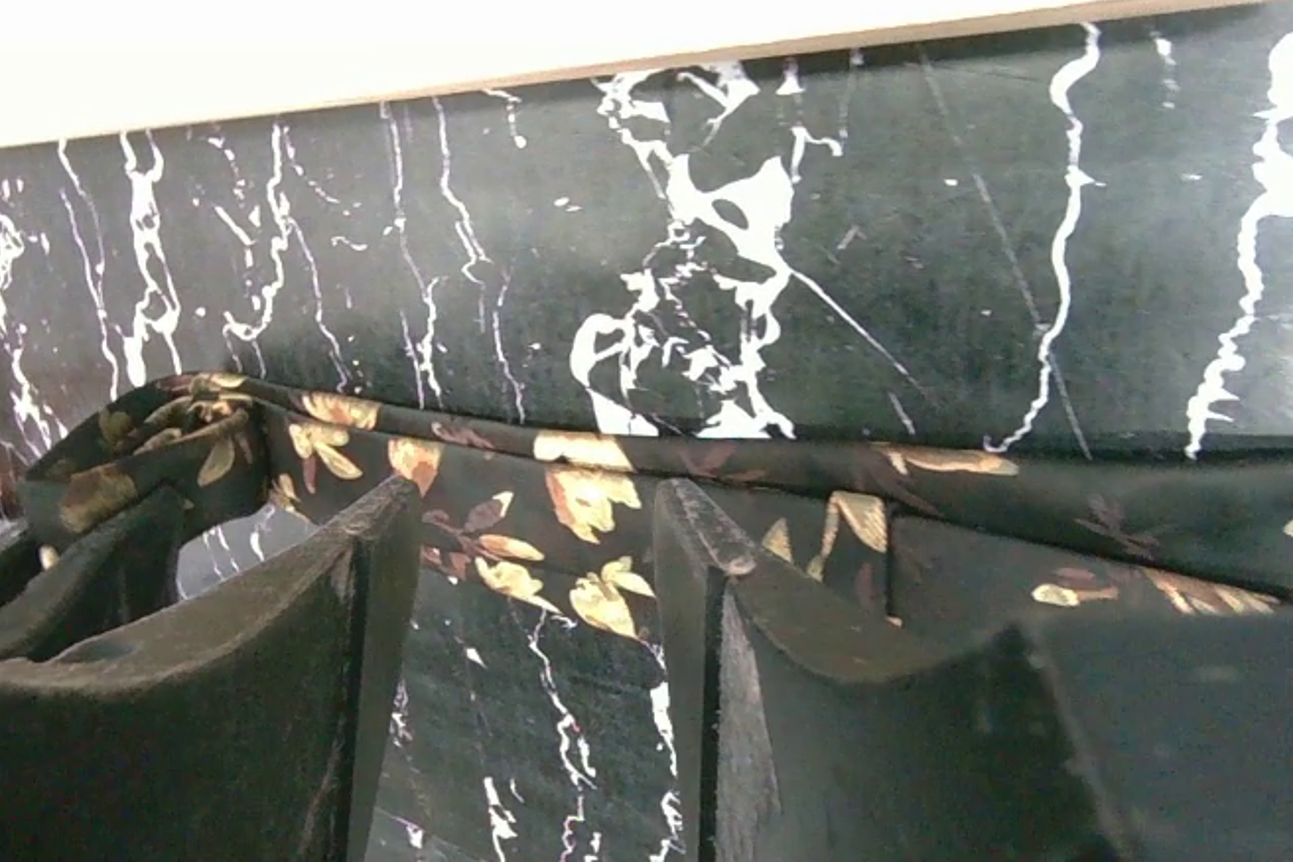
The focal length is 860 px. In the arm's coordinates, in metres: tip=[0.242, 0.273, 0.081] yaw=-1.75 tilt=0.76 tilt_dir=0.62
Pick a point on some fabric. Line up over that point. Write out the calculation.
Fabric: pixel (1228, 535)
Going straight down, the gripper lands at: (700, 386)
Gap right in the picture ≈ 0.104 m
Gap up in the picture ≈ -0.006 m
Picture right, in the arm's axes = (cos(yaw), sin(yaw)) = (cos(-1.75), sin(-1.75)) = (-0.178, -0.984)
Picture up, in the arm's axes = (-sin(yaw), cos(yaw)) = (0.984, -0.178)
Move = gap right · picture right + gap up · picture up = 0.104 · (-0.178, -0.984) + (-0.006) · (0.984, -0.178) = (-0.024, -0.101) m
New position = tip + move = (0.242, 0.273) + (-0.024, -0.101) = (0.218, 0.172) m
Distance to move = √((-0.024)² + (-0.101)²) = 0.104 m
Already lined up (within 0.02 m)? 0.104 ≥ 0.02, so no
